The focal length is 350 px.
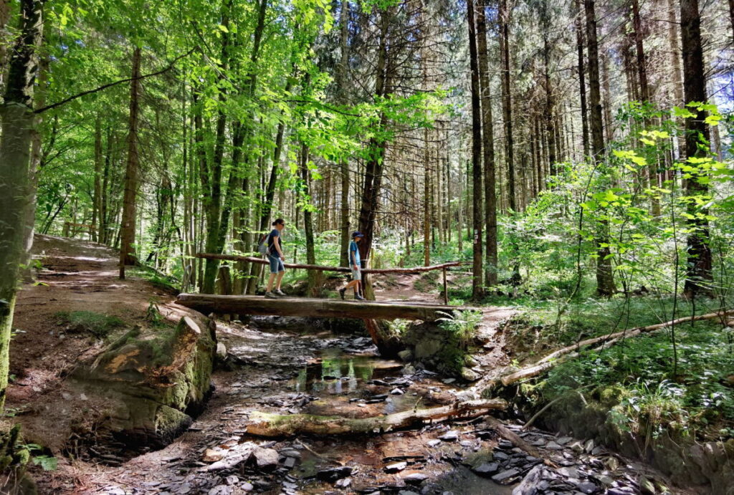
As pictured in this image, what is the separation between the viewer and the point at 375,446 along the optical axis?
17.0 feet

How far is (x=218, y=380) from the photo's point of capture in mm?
7953

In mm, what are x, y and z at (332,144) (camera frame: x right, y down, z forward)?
(-485, -1439, 4859)

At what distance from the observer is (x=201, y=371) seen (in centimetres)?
662

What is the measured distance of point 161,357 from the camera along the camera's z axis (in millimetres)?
5371

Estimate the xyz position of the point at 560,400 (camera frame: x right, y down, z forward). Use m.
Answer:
(2.97, 2.34, 5.35)

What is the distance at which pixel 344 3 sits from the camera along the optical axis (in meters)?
13.0

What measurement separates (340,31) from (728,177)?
42.6 feet

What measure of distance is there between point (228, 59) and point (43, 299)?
622 centimetres

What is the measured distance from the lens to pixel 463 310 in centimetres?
945

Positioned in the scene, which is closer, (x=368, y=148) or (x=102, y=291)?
(x=368, y=148)

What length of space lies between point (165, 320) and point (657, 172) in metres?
8.61

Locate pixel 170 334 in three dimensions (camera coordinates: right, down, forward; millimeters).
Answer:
(-3233, 1442, 5750)

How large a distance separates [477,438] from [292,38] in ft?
39.2

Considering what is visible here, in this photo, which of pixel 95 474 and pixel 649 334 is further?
pixel 649 334

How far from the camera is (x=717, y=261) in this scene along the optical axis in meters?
5.74

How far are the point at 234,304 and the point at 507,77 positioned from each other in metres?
15.1

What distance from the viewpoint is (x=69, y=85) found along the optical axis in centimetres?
413

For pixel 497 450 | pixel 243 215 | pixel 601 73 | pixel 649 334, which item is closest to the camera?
pixel 497 450

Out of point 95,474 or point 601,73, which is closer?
point 95,474

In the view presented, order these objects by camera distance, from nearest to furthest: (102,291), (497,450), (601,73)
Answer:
1. (497,450)
2. (102,291)
3. (601,73)

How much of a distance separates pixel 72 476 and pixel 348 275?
11814mm

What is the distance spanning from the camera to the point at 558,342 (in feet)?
22.9
